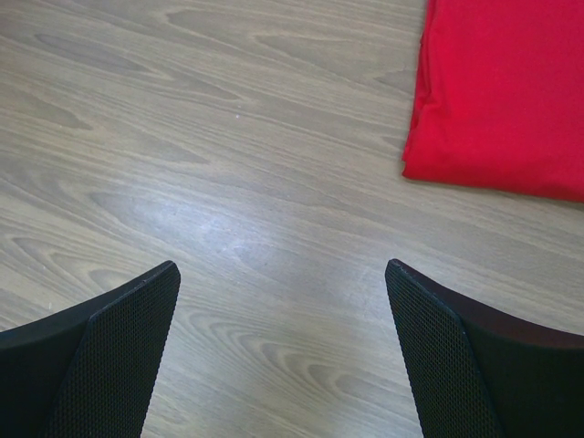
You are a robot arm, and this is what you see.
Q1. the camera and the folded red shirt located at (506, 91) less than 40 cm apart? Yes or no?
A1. yes

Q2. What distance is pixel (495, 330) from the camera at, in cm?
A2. 7.5 cm

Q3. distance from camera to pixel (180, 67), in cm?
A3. 37.2 cm

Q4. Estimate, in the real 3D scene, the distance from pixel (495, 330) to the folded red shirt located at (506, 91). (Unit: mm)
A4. 292 mm

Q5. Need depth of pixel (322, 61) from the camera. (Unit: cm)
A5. 35.5 cm

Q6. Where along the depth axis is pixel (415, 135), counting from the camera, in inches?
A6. 11.4 in

